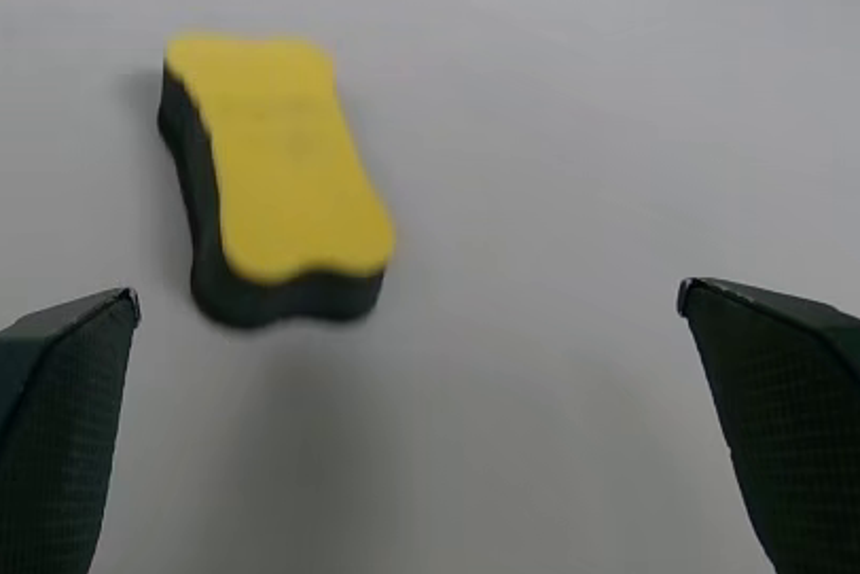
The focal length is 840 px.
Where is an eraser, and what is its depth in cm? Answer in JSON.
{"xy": [293, 231], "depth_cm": 14.9}
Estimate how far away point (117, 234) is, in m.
0.167
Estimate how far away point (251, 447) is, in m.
0.139
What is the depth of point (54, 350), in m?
0.076
